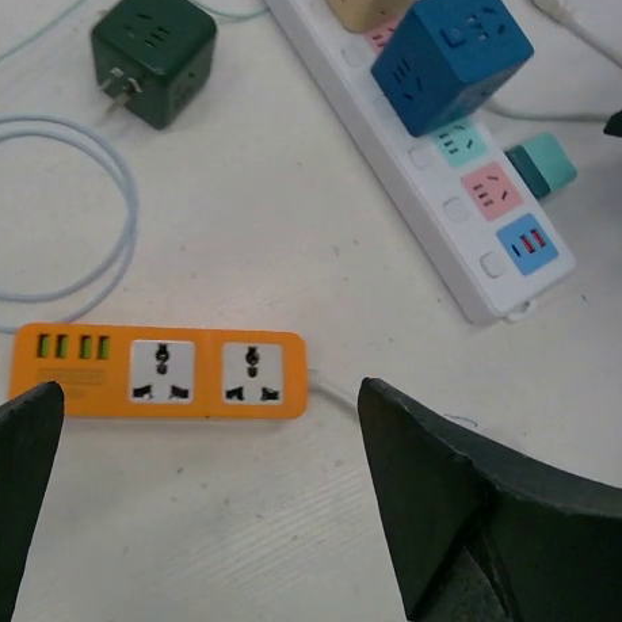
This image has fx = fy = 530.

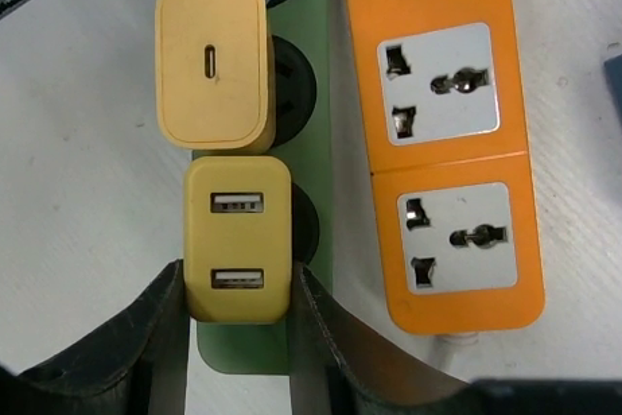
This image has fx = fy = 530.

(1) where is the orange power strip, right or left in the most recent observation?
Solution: right
